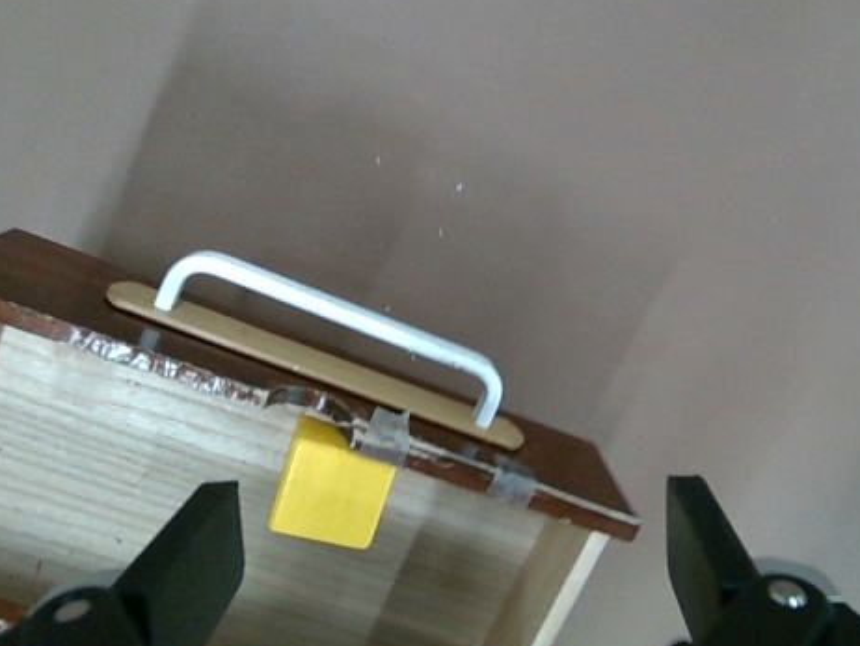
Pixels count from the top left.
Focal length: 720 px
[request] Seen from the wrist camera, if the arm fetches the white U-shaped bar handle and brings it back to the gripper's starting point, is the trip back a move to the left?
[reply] no
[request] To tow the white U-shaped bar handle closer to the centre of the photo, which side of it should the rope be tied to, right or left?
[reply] right
